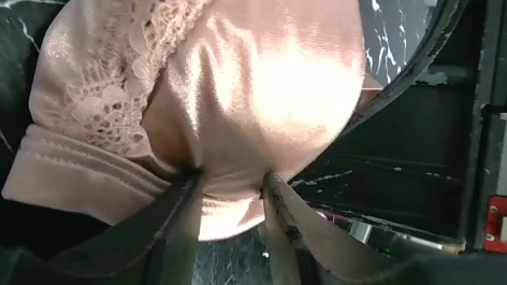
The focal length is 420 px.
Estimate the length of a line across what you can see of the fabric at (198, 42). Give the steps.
True size ~ 8.7 cm
Endpoints: (65, 6), (361, 86)
Size in pixels = sqrt((361 - 65)**2 + (86 - 6)**2) = 307 px
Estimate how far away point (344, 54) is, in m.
0.12
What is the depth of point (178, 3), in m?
0.09
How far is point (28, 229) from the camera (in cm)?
10.8
